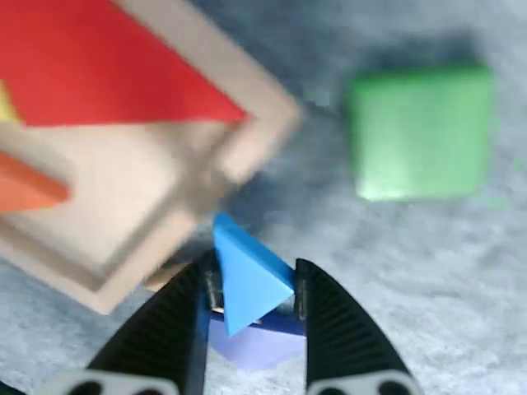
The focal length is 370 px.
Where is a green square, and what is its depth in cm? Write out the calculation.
Position in the image: (420, 131)
Edge pixels: (352, 137), (488, 130)
Apparent size = sqrt((488 - 352)^2 + (137 - 130)^2) = 136 px
Physical size ≈ 3.5 cm
Depth = focal length * physical size / apparent size = 370 * 3.5 / 136 = 9.5 cm
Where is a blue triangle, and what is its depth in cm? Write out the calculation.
Position in the image: (257, 277)
Edge pixels: (223, 275), (288, 266)
Apparent size = sqrt((288 - 223)^2 + (275 - 266)^2) = 66 px
Physical size ≈ 2.1 cm
Depth = focal length * physical size / apparent size = 370 * 2.1 / 66 = 11.8 cm
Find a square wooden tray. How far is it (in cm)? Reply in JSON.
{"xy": [146, 180], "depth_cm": 12.5}
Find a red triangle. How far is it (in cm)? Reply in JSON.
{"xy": [81, 63], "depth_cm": 9.8}
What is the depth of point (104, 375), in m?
0.072
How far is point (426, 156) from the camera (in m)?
0.104
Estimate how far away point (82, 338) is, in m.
0.179
